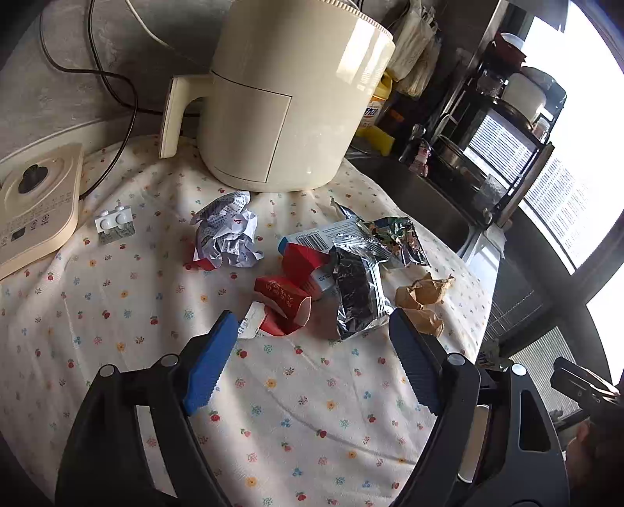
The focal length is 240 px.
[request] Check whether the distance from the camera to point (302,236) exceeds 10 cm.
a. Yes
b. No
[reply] a
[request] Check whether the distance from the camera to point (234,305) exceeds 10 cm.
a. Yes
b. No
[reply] a
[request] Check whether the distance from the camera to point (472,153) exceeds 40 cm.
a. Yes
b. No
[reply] a
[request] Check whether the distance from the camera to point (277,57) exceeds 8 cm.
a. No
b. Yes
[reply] b
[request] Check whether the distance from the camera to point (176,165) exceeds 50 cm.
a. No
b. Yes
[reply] a
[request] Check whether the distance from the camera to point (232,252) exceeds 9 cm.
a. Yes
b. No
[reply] a
